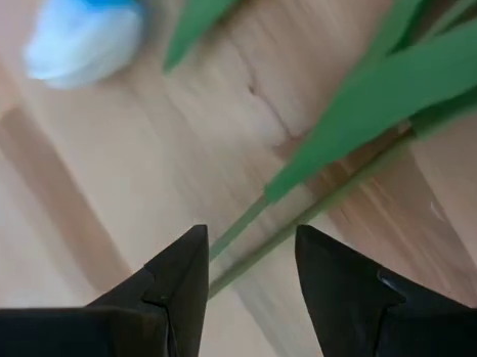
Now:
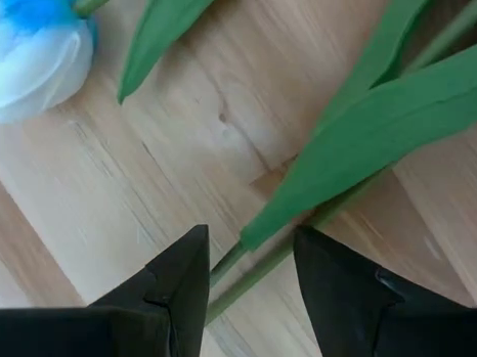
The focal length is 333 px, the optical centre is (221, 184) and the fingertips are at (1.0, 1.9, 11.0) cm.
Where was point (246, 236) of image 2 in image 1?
[267, 191]
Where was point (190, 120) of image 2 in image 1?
[224, 92]
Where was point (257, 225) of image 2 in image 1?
[277, 182]
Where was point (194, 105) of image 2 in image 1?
[228, 79]
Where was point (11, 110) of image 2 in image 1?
[73, 78]
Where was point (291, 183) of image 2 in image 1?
[310, 144]
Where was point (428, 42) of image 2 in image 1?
[439, 15]
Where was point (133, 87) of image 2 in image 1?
[176, 62]
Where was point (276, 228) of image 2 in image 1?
[295, 184]
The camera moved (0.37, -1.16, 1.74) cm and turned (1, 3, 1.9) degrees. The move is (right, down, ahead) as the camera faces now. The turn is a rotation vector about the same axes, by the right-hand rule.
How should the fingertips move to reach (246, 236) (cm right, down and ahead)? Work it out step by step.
Same point in image 1: (267, 191)
Lens distortion: small
Corrected for the turn = (267, 191) rotated by (-1, -3, -1.9) degrees = (250, 196)
Parallax in y = 196 - 236 = -40 px
Pixels from centre = 196 - 184 = 12 px
Depth = (focal length · move down - pixels from centre · move ahead) / parallax = (333 · (-1.16) - 12 · 1.74) / (-40) = (-386.28 - 20.88) / (-40) = -407.16 / (-40) = 10.2 cm
Right of the camera = (x - centre x) · depth / focal length = (246 - 221) · 10.2 / 333 = 0.8 cm
Down from the camera = (y - centre y) · depth / focal length = (236 - 184) · 10.2 / 333 = 1.6 cm
Offset = (right, down, depth) - fingertips = (0.8, 1.6, 10.2) - (1.0, 1.9, 11.0) = (-0.2, -0.3, -0.8) cm
Between the fingers? yes
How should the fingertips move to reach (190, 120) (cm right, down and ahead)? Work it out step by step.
Same point in image 1: (224, 92)
Lens distortion: small
Corrected for the turn = (224, 92) rotated by (-1, -3, -1.9) degrees = (204, 98)
Parallax in y = 98 - 120 = -22 px
Pixels from centre = 98 - 184 = -86 px
Depth = (focal length · move down - pixels from centre · move ahead) / parallax = (333 · (-1.16) - (-86) · 1.74) / (-22) = (-386.28 - (-149.64)) / (-22) = -236.64 / (-22) = 10.8 cm
Right of the camera = (x - centre x) · depth / focal length = (190 - 221) · 10.8 / 333 = -1.0 cm
Down from the camera = (y - centre y) · depth / focal length = (120 - 184) · 10.8 / 333 = -2.1 cm
Offset = (right, down, depth) - fingertips = (-1.0, -2.1, 10.8) - (1.0, 1.9, 11.0) = (-2.0, -4.0, -0.2) cm
Between the fingers? no
